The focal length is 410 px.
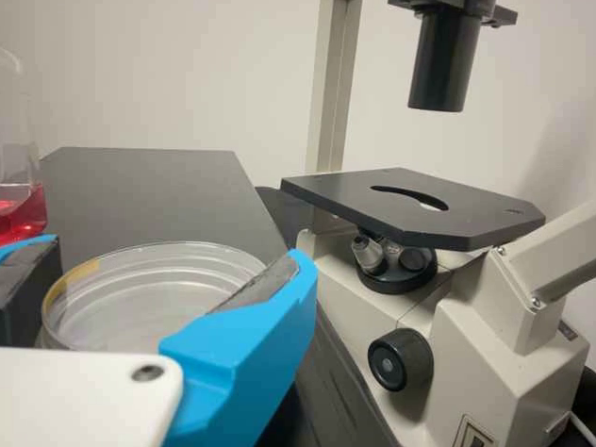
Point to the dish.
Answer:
[153, 293]

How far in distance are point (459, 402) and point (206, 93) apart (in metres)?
0.731

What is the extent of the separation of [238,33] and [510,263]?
2.295 ft

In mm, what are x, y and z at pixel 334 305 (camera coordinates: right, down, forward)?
(35, 78, 392)

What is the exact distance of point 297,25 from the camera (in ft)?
2.621

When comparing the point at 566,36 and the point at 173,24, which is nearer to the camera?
the point at 566,36

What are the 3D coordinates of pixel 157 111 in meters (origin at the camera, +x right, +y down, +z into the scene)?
(-0.286, -0.228, 0.845)

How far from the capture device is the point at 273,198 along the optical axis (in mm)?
834

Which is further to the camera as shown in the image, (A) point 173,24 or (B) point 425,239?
(A) point 173,24

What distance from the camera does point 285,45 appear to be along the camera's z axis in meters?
0.808

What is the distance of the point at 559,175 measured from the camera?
454mm

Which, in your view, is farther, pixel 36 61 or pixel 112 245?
pixel 36 61

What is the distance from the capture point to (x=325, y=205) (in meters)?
0.339

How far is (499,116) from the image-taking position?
0.504 metres

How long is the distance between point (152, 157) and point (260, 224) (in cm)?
27.5

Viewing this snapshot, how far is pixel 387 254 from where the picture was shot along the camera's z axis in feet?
1.197

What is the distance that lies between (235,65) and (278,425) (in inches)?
30.79

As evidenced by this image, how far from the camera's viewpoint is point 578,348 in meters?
0.309
